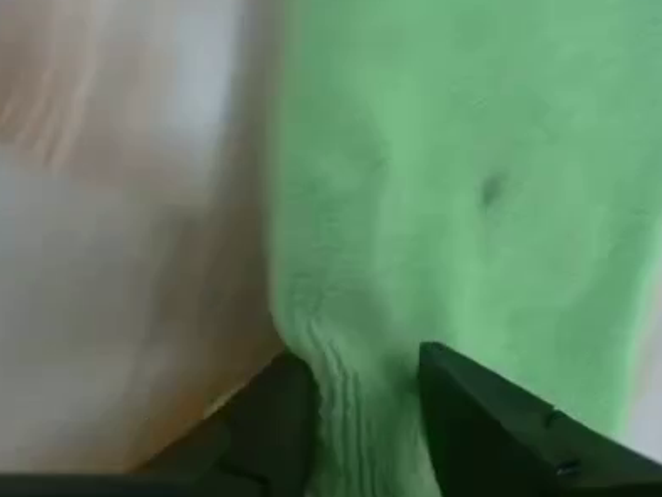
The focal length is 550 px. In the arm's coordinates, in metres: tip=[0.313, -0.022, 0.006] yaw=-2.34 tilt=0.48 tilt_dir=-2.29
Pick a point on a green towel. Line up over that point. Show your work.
Green towel: pixel (497, 80)
Spot straight below the gripper: (350, 344)
Gap right in the image ≈ 0.049 m
Gap up in the image ≈ 0.053 m
Image right, in the arm's axes = (cos(yaw), sin(yaw)) = (cos(-2.34), sin(-2.34)) = (-0.696, -0.718)
Image up, in the arm's axes = (-sin(yaw), cos(yaw)) = (0.718, -0.696)
Move = gap right · image right + gap up · image up = 0.049 · (-0.696, -0.718) + 0.053 · (0.718, -0.696) = (0.004, -0.072) m
New position = tip + move = (0.313, -0.022) + (0.004, -0.072) = (0.317, -0.094) m
Length of the move = √(0.004² + (-0.072)²) = 0.072 m
Already lined up (within 0.02 m)? 0.072 ≥ 0.02, so no
